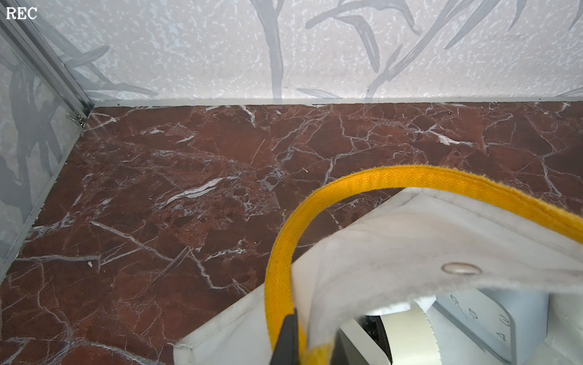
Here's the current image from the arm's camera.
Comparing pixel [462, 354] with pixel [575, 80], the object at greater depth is pixel [575, 80].
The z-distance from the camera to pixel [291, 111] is 51.5 cm.
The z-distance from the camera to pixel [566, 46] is 48.3 cm.
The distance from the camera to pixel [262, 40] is 47.0 cm.
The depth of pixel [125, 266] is 35.9 cm.
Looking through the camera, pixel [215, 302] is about 33.2 cm away.
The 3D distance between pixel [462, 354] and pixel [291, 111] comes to 43.7 cm.
